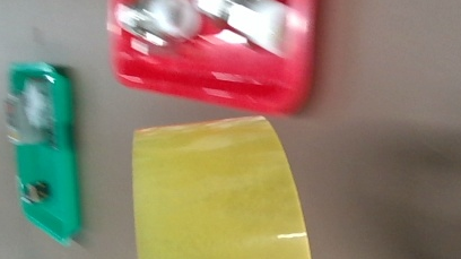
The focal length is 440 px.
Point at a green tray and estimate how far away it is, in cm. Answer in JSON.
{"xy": [61, 199], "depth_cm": 80.1}
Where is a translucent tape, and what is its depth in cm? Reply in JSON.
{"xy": [223, 244], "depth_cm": 11.7}
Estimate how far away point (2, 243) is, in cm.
125.8
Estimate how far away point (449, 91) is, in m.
0.300
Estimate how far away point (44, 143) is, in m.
0.810
